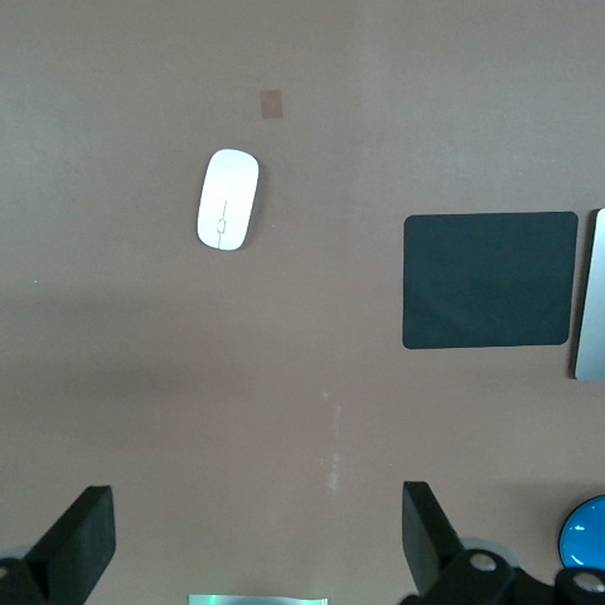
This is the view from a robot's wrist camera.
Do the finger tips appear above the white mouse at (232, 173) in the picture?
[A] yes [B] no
B

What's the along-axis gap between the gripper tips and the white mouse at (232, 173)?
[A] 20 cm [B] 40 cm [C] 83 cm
B

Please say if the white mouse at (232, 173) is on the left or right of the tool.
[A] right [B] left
B

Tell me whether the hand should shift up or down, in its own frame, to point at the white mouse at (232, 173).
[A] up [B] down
A

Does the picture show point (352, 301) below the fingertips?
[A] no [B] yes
A

